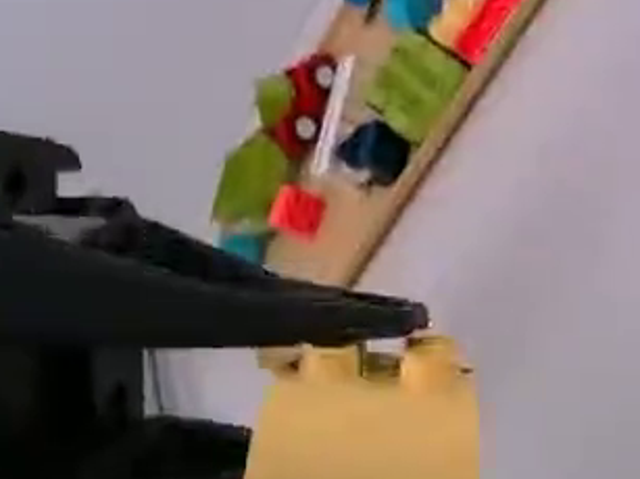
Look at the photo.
1. Is the yellow block near (363, 469) located more distant from the camera compared to the surface at (26, 34)? Write 1 for yes and 0 for no.
0
2. What depth does the camera see the surface at (595, 398) at? A rough figure will do.
Roughly 34 cm.
3. what is distance between the yellow block near (363, 469) and the surface at (34, 205)
A rough figure will do.
Roughly 10 cm.
4. Is the surface at (530, 103) more distant from the camera than 70 cm? Write 1 for yes and 0 for no.
0
5. Tell me how far into the scene the surface at (222, 219) sits, measured from the camera. A rough figure will do.
Roughly 67 cm.
6. Compare the depth of the surface at (522, 161) and the surface at (34, 205); which is closer to the camera?
The surface at (34, 205).
7. camera to the surface at (597, 113) distance pls
A rough figure will do.
Roughly 40 cm.
8. So how far is the surface at (597, 113) from the surface at (530, 103)? A rough figure will do.
Roughly 6 cm.
